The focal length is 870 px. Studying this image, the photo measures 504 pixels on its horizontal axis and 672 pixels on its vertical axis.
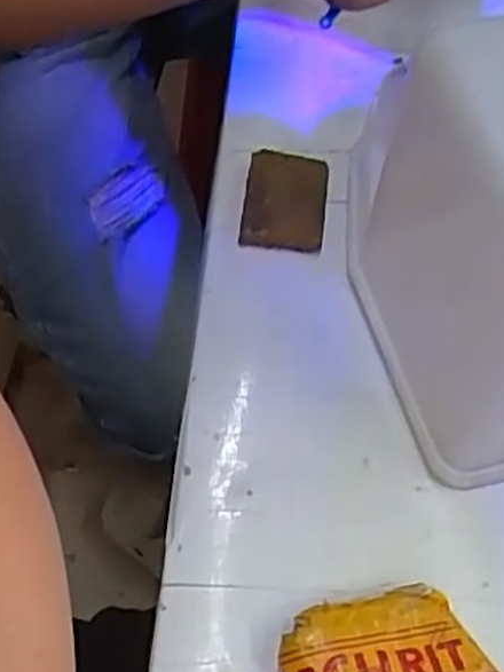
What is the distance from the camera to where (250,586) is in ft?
1.328

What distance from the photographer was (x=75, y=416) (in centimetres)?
118.5

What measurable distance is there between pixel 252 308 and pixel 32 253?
0.885ft

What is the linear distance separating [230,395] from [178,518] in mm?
74

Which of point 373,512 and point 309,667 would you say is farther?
point 373,512

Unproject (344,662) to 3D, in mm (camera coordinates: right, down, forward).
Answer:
(40, 141, 366)

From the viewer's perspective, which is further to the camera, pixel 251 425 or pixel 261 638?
pixel 251 425

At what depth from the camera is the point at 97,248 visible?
66.7 centimetres

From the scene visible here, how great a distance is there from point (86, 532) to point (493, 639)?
901 millimetres

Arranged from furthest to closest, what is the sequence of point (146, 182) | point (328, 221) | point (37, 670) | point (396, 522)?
point (146, 182), point (328, 221), point (396, 522), point (37, 670)

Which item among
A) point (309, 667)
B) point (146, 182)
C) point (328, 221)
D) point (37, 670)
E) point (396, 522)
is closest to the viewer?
point (37, 670)

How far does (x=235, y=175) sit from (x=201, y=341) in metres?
0.121

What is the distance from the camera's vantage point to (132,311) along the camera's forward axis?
0.690 metres

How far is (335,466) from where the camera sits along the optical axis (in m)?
0.444

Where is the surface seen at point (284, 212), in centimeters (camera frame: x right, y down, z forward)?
(1.9, -7.2, 52.6)

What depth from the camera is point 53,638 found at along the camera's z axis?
0.257 metres

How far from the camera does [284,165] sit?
55.2 centimetres

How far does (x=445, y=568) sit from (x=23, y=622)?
0.229 m

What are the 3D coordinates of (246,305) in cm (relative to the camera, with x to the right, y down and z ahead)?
(-0.3, -1.7, 49.7)

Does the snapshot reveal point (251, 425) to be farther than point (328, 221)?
No

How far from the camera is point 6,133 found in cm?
69.8

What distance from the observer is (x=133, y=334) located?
68.9 cm

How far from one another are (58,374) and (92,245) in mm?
455
